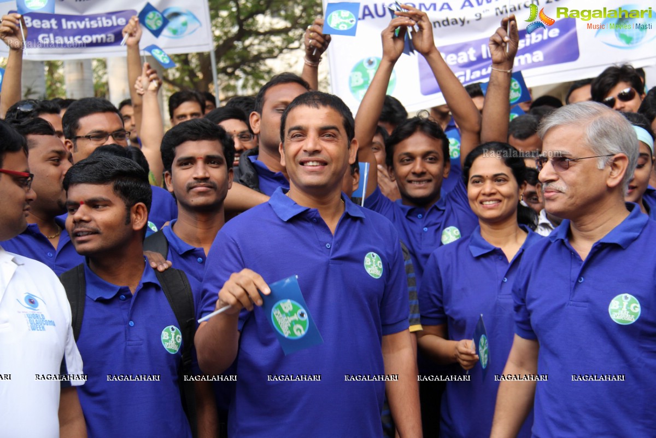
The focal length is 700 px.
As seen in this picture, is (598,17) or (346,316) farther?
(598,17)

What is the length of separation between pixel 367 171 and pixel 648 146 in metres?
1.55

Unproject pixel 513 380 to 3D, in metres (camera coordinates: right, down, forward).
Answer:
(0.77, 0.67, 2.92)

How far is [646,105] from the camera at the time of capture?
14.9 ft

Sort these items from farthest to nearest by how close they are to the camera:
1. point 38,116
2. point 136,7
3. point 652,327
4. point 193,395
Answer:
1. point 136,7
2. point 38,116
3. point 193,395
4. point 652,327

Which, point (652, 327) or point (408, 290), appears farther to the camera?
point (408, 290)

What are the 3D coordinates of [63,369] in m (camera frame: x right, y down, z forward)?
(-0.95, 0.54, 2.50)

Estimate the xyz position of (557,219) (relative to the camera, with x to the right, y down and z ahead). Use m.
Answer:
(1.45, 0.00, 4.40)

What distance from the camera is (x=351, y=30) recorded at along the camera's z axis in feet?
15.2

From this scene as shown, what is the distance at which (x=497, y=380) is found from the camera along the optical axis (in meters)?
3.54

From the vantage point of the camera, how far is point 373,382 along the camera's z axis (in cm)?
276

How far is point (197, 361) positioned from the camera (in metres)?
2.96

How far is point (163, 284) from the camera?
3.04 meters

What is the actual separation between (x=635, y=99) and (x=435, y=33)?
5.41ft

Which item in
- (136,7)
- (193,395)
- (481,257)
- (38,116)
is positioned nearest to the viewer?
(193,395)

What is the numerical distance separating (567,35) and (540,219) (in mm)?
1766

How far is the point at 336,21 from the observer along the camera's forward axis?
4648 millimetres

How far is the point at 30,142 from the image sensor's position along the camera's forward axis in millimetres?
3674

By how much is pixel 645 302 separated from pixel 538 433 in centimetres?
66

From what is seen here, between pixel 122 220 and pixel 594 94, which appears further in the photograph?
pixel 594 94

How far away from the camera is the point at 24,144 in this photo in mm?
2633

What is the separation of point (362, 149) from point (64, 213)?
175 cm

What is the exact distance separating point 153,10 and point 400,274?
4660 mm
